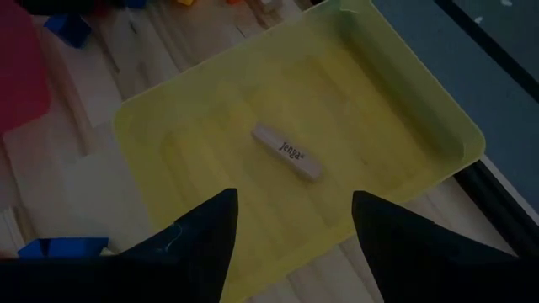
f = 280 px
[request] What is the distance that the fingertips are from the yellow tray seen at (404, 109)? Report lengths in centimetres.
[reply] I estimate 21.6 centimetres.
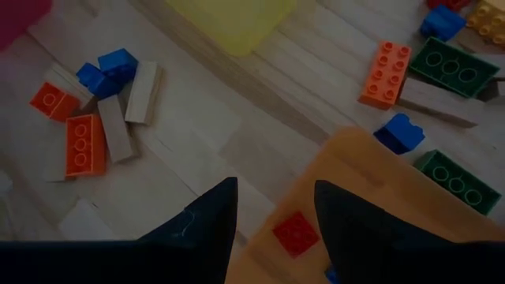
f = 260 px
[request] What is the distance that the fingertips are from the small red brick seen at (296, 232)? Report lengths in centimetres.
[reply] I estimate 14.9 centimetres.
